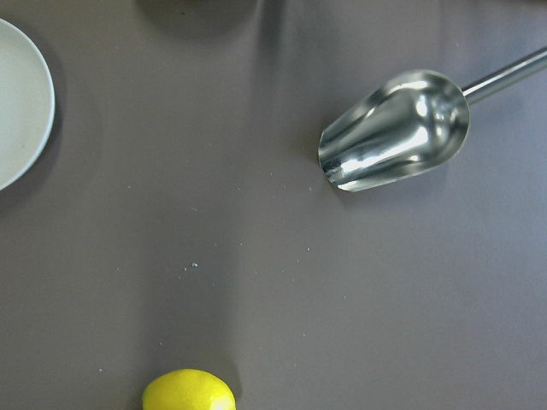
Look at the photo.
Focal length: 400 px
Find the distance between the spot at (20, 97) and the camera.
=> 42.1 centimetres.
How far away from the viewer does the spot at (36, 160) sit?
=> 41.7 centimetres.
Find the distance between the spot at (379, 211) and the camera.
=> 41.6 centimetres.
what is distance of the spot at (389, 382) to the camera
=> 40.2 centimetres.
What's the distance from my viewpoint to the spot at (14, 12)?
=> 43.2 centimetres.
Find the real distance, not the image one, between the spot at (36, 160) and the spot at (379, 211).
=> 36.6 centimetres.
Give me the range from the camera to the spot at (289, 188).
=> 41.7 centimetres.
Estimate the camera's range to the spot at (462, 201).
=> 41.7 centimetres.
